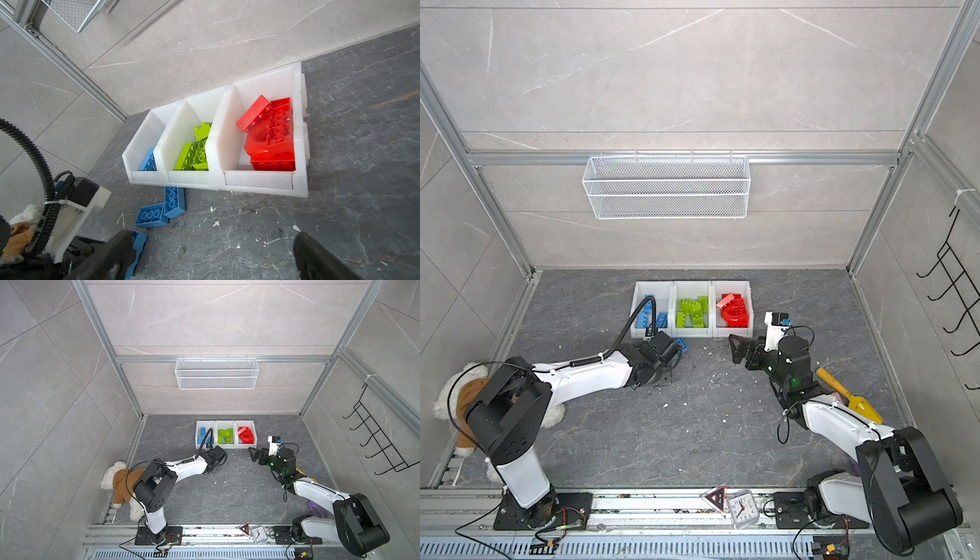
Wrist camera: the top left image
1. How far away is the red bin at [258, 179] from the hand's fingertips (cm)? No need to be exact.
14 cm.
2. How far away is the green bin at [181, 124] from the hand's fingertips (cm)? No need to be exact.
28 cm.
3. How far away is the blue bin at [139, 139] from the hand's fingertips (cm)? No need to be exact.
36 cm.
